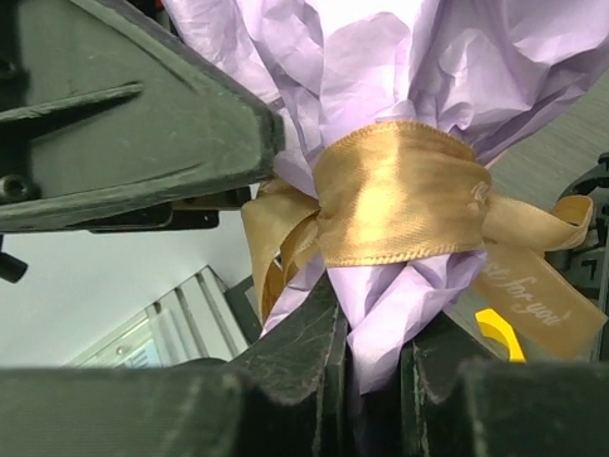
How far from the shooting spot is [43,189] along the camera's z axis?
0.139m

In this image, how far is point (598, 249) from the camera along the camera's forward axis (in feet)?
1.334

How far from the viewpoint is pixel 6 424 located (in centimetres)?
3.5

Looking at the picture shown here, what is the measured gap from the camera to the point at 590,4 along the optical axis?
0.097 metres

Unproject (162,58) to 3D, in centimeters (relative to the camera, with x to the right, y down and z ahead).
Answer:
(-2.8, -3.4, 11.4)

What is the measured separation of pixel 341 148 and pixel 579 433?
0.075 m

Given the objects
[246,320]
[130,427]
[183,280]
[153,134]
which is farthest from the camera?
[183,280]

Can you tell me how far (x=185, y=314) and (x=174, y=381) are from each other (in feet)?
2.099

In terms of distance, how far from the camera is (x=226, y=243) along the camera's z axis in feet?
2.302

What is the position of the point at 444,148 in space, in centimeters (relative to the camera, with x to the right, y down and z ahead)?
(2.6, -1.5, 9.7)

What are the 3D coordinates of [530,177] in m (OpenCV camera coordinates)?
(0.242, -0.055, 0.555)

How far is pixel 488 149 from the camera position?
0.356ft

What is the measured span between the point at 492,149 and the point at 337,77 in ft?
0.115

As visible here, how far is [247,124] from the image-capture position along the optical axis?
104 millimetres

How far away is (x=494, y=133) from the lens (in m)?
0.108

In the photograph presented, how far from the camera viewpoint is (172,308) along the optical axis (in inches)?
26.73

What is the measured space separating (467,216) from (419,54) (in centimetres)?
3.1

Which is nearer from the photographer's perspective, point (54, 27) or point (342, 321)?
point (342, 321)

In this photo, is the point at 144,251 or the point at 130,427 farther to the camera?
the point at 144,251

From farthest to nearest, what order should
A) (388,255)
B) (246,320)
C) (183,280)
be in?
1. (183,280)
2. (246,320)
3. (388,255)

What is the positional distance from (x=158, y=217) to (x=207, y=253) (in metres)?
0.533

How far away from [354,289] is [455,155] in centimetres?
3.1

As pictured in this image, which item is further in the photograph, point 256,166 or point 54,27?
point 54,27
